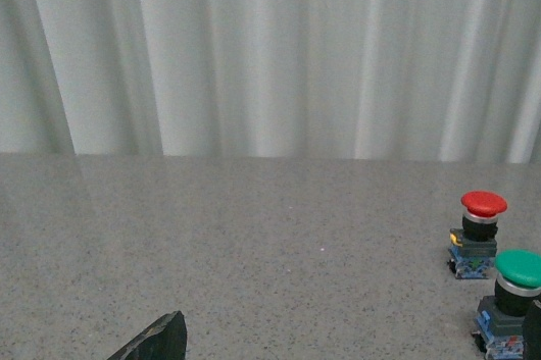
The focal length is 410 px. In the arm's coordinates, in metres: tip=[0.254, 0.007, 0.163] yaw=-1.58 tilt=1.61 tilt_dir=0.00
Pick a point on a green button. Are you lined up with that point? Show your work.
Green button: pixel (513, 304)
Where the gripper would land, going straight down: below the picture
Error right in the picture ~ 0.129 m
Error up in the picture ~ 0.137 m
Picture right, in the arm's axes = (cos(yaw), sin(yaw)) = (cos(-1.58), sin(-1.58)) = (-0.009, -1.000)
Picture up, in the arm's axes = (-sin(yaw), cos(yaw)) = (1.000, -0.009)
Move = error right * picture right + error up * picture up = 0.129 * (-0.009, -1.000) + 0.137 * (1.000, -0.009) = (0.136, -0.130) m
Target = tip + move = (0.254, 0.007) + (0.136, -0.130) = (0.390, -0.123) m
Length of the move = sqrt(0.136**2 + (-0.130)**2) = 0.188 m
Lined up (within 0.02 m)? 0.188 >= 0.02, so no
